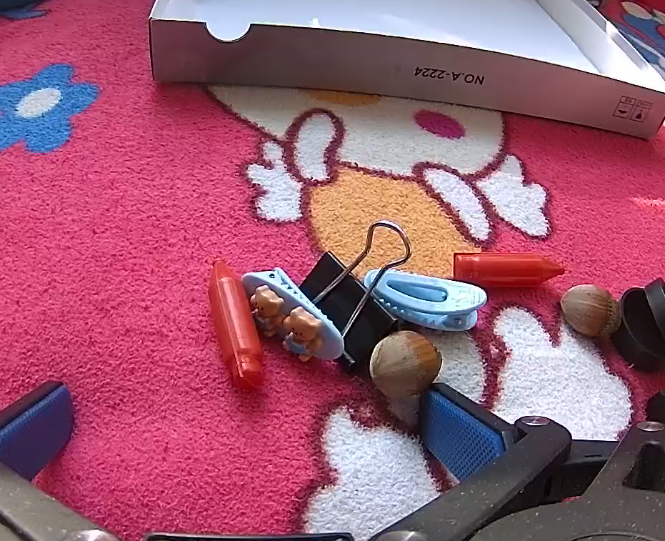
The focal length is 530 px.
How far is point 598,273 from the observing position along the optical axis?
206 mm

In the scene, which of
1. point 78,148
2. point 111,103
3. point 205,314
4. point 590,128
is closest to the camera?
point 205,314

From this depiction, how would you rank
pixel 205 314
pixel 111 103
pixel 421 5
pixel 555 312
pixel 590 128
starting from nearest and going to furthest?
pixel 205 314
pixel 555 312
pixel 111 103
pixel 590 128
pixel 421 5

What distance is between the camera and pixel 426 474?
14.0 cm

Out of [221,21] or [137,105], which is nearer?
[137,105]

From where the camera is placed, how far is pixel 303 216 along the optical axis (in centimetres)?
19.7

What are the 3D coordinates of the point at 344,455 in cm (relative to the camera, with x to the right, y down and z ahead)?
(0.4, 5.0, 14.0)

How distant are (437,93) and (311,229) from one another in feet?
0.380

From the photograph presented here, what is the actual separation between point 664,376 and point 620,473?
12.8 centimetres

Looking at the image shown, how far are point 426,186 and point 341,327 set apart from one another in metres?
0.088

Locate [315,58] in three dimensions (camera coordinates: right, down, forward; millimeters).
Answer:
(-6, -100, 239)

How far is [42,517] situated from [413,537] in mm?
51

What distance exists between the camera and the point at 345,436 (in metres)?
0.144

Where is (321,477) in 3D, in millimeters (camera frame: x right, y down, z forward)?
(-2, 55, 136)

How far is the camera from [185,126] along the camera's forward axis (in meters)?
0.225

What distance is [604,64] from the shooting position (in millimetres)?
326

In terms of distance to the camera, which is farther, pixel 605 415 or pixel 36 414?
pixel 605 415

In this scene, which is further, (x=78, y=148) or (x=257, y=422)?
(x=78, y=148)

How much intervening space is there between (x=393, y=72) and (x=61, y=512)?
0.237 meters

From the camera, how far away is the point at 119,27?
280 millimetres

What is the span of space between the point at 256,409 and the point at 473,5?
0.357 meters

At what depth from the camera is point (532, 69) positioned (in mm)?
248

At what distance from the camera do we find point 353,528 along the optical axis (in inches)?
5.09
